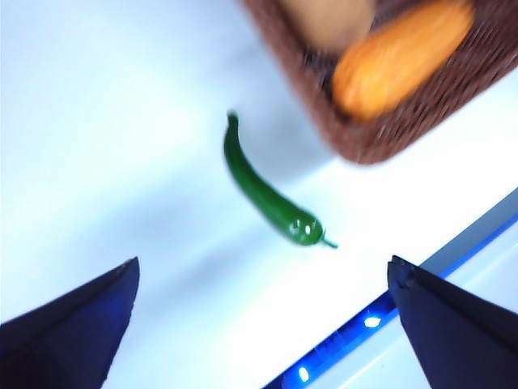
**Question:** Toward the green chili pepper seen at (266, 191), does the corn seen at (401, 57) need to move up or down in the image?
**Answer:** down

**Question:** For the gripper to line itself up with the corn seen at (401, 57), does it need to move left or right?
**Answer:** right

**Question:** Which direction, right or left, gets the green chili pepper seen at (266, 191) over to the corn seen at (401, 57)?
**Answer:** right

